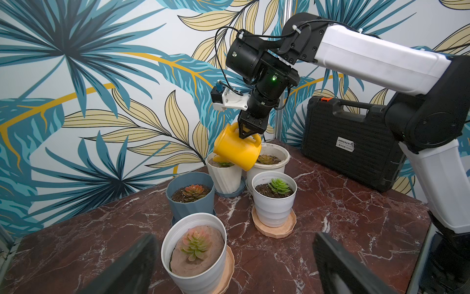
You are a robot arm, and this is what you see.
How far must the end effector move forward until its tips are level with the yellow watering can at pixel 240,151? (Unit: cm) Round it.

35

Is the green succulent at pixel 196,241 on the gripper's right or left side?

left

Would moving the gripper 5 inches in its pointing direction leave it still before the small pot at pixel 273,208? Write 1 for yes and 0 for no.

1

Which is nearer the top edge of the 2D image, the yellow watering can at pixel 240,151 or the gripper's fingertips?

the yellow watering can at pixel 240,151

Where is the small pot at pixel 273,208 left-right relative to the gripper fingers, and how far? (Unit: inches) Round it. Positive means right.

+4

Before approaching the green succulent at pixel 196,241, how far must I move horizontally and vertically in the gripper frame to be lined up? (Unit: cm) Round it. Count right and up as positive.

[-8, -23]

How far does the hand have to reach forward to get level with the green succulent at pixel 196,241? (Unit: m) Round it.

0.16

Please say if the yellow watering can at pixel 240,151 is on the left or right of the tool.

right

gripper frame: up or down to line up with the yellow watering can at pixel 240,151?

down

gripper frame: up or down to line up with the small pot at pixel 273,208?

down

